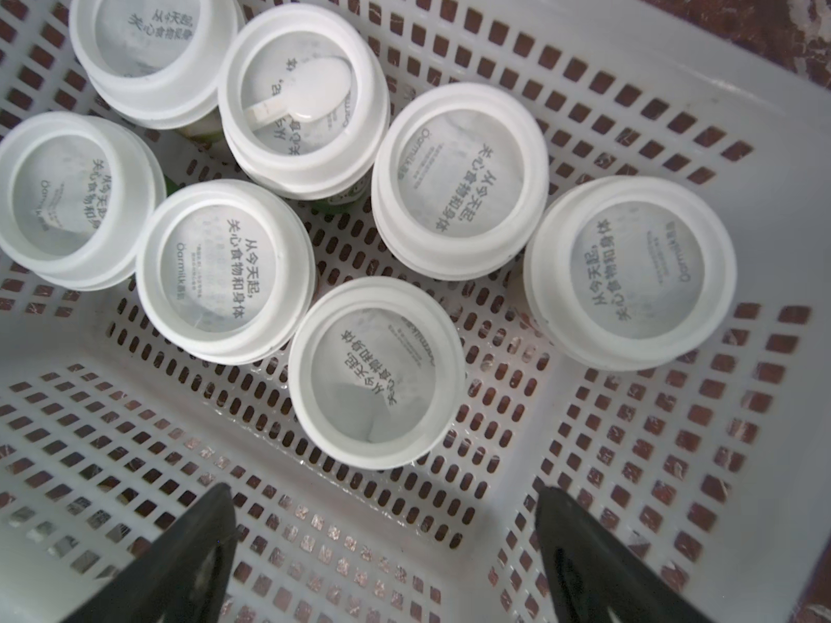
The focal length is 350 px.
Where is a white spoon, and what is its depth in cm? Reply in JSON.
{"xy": [317, 85], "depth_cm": 14.5}
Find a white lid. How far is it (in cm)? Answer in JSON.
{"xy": [376, 364], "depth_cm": 14.2}
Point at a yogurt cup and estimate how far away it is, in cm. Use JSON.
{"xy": [75, 189], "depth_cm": 15.3}
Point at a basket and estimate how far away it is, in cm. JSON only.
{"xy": [67, 429], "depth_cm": 17.4}
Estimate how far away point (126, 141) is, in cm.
15.0
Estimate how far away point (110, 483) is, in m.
0.165
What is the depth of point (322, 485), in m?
0.211
